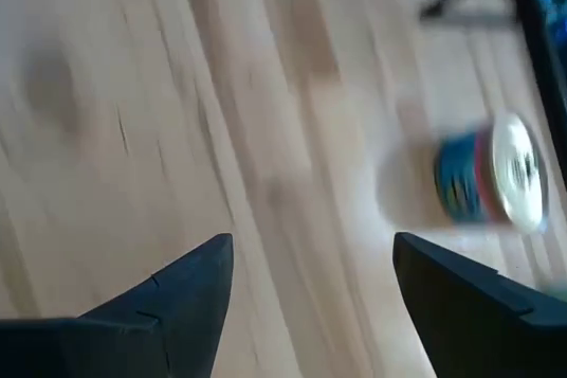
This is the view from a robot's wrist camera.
Q1. Moving forward 20 centimetres along where it's aimed, does the hand stay short of the tin at (489, 166)? Yes or no?
A1. No.

Q2. left shift needed to align gripper with the tin at (489, 166)? Yes or no?
A2. No.

